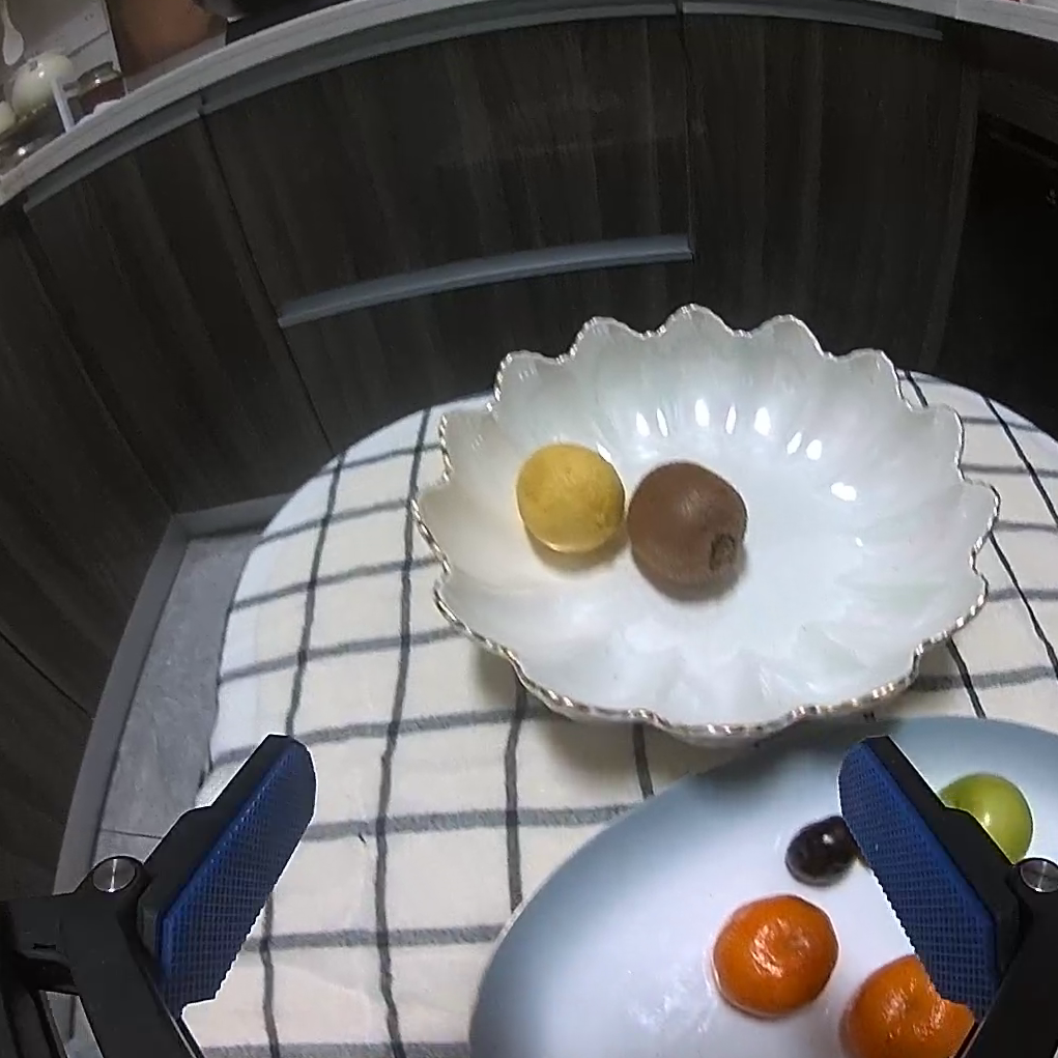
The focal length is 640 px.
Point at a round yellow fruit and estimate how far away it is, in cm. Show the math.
Pixel: (570, 496)
Edge pixels: (570, 444), (570, 559)
Size in pixels = 559 - 444 = 115 px
Real size ≈ 6.0 cm
Depth = focal length × real size / size in pixels = 640 × 6.0 / 115 = 33.4 cm
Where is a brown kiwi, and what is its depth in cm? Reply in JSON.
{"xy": [684, 529], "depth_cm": 29.9}
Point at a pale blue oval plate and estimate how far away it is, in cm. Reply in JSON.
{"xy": [616, 1037], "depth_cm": 19.3}
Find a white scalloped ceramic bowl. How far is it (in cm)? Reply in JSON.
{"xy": [842, 583], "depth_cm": 31.8}
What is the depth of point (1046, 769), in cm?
22.4
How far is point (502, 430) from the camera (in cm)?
36.5
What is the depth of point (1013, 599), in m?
0.30
